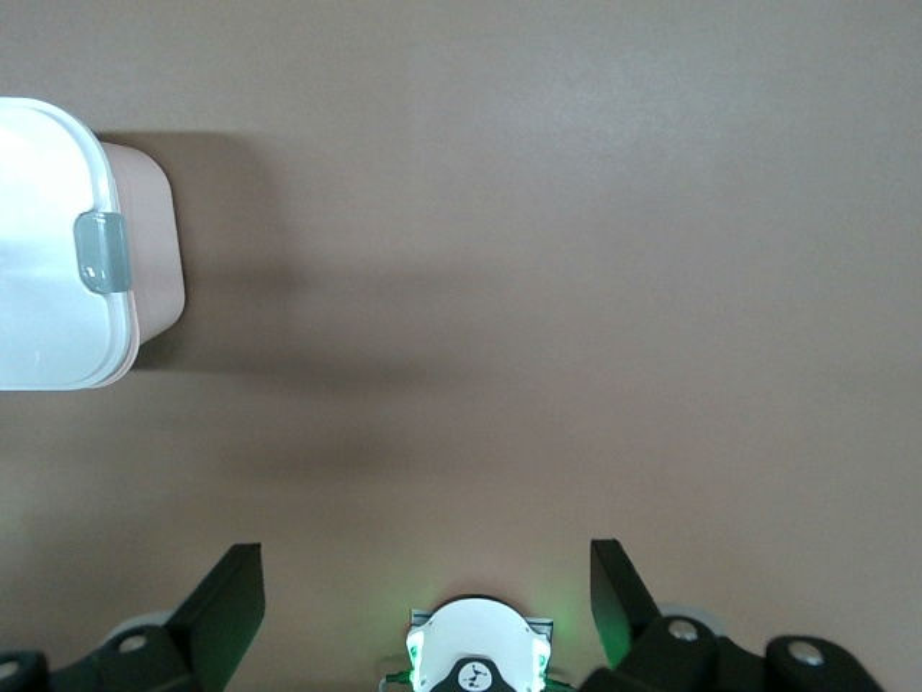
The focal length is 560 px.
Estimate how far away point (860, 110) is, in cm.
52.9
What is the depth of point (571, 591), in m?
0.707
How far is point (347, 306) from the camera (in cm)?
61.8
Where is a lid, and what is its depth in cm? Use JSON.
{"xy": [68, 320], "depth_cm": 47.1}
